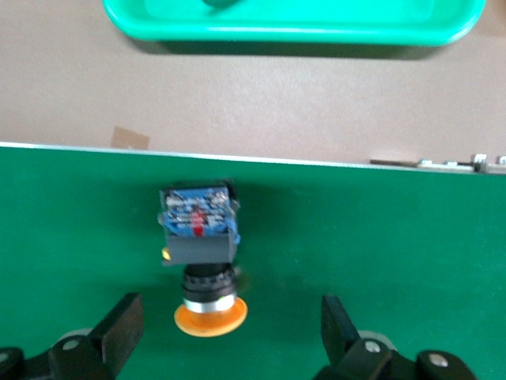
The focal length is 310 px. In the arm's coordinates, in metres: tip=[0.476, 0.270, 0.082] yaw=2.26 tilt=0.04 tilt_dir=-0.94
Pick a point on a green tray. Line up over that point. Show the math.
Green tray: pixel (431, 23)
Spot straight below the gripper: (234, 302)
Error right in the picture ≈ 0.135 m
Error up in the picture ≈ 0.169 m
Picture right, in the arm's axes = (cos(yaw), sin(yaw)) = (cos(2.26), sin(2.26)) = (-0.636, 0.772)
Picture up, in the arm's axes = (-sin(yaw), cos(yaw)) = (-0.772, -0.636)
Move = error right · picture right + error up · picture up = 0.135 · (-0.636, 0.772) + 0.169 · (-0.772, -0.636) = (-0.216, -0.003) m
New position = tip + move = (0.476, 0.270) + (-0.216, -0.003) = (0.260, 0.267) m
Length of the move = √((-0.216)² + (-0.003)²) = 0.216 m
Already lined up (within 0.02 m)? 0.216 ≥ 0.02, so no
